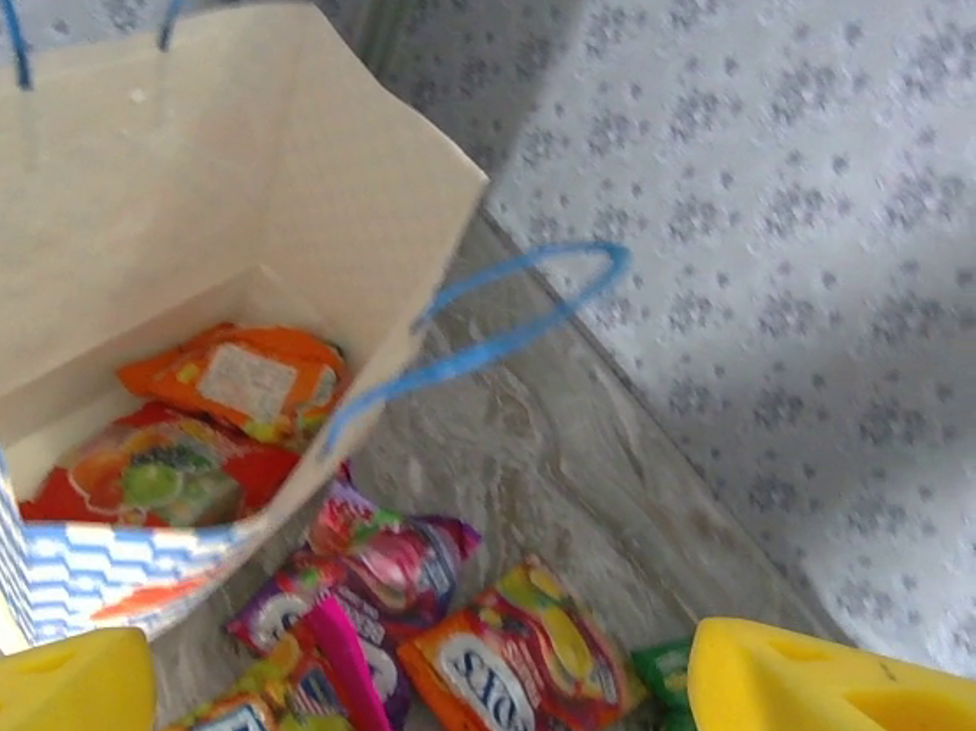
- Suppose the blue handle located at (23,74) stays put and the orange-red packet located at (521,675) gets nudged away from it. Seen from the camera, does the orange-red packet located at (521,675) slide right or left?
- Right
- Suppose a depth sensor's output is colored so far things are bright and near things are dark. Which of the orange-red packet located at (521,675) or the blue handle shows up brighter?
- The orange-red packet
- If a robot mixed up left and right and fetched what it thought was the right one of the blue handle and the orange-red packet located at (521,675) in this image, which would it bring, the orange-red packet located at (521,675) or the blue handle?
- The blue handle
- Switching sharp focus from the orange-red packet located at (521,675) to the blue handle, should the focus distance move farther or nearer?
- Nearer
